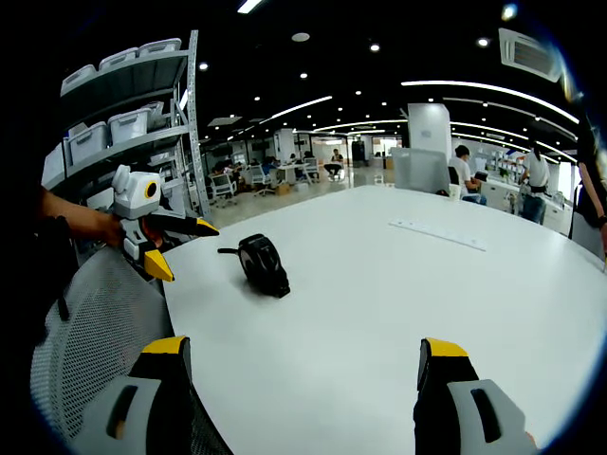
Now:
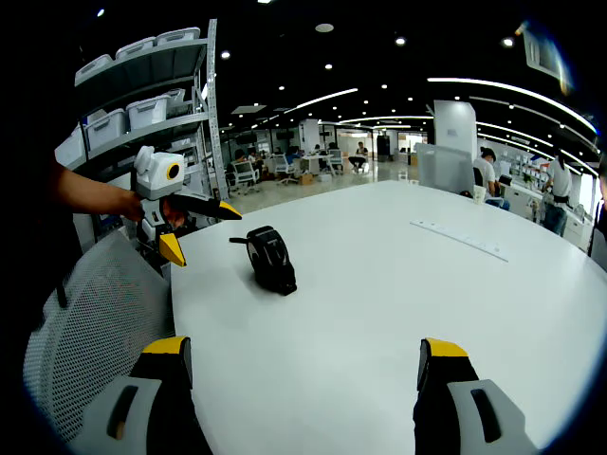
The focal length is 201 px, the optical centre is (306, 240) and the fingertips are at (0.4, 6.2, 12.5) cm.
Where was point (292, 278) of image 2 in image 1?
[285, 281]
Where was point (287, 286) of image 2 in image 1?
[281, 289]
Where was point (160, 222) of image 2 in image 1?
[143, 240]
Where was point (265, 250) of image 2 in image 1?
[258, 256]
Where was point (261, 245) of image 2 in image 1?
[254, 252]
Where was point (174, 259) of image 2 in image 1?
[161, 275]
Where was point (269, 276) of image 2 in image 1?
[264, 281]
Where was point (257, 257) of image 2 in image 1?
[251, 263]
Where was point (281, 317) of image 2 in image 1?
[277, 320]
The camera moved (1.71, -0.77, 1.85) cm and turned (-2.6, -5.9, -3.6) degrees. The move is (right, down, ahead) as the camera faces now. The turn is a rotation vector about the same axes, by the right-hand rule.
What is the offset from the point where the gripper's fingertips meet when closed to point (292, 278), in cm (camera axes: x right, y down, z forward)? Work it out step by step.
In image 1: (285, 281)
Lens distortion: small
Without the rotation = (285, 281) rotated by (2.6, 5.9, 3.6) degrees = (304, 271)
Shift in x = 304 - 292 = 12 px
Pixels from centre = 304 - 306 = -2 px
Depth = (focal length * move right - pixels from centre * move ahead) / shift = (201 * 1.71 - (-2) * 1.85) / 12 = (343.71 - (-3.7)) / 12 = 347.41 / 12 = 29.0 cm
Right of the camera = (x - centre x) * depth / focal length = (292 - 306) * 29.0 / 201 = -2.0 cm
Down from the camera = (y - centre y) * depth / focal length = (278 - 240) * 29.0 / 201 = 5.5 cm
From the fingertips = (right, down, depth) - fingertips = (-2.0, 5.5, 29.0) - (0.4, 6.2, 12.5) = (-2.4, -0.7, 16.5) cm
Would closing now pinch that exact spot? no
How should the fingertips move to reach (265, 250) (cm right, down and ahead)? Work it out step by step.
In image 1: (258, 256)
Lens distortion: small
Without the rotation = (258, 256) rotated by (2.6, 5.9, 3.6) degrees = (279, 244)
Shift in x = 279 - 265 = 14 px
Pixels from centre = 279 - 306 = -27 px
Depth = (focal length * move right - pixels from centre * move ahead) / shift = (201 * 1.71 - (-27) * 1.85) / 14 = (343.71 - (-49.95)) / 14 = 393.66 / 14 = 28.1 cm
Right of the camera ≈ -5.9 cm
Down from the camera ≈ 1.4 cm
From the fingertips = (right, down, depth) - fingertips = (-5.9, 1.4, 28.1) - (0.4, 6.2, 12.5) = (-6.3, -4.8, 15.6) cm
Would closing now pinch that exact spot? no
